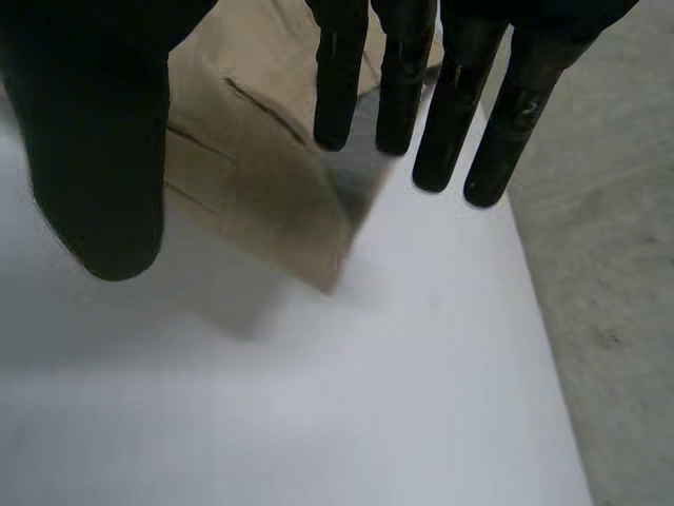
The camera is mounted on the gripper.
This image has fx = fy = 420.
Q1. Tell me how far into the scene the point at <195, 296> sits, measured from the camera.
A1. 161 mm

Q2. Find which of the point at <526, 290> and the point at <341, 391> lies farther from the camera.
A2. the point at <526, 290>

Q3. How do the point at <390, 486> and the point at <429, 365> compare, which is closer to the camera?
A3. the point at <390, 486>

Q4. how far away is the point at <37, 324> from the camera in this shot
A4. 119 mm

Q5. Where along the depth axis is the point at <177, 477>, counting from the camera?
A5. 135 mm

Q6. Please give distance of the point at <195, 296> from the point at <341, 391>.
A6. 91 mm

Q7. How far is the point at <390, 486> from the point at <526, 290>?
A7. 429 mm

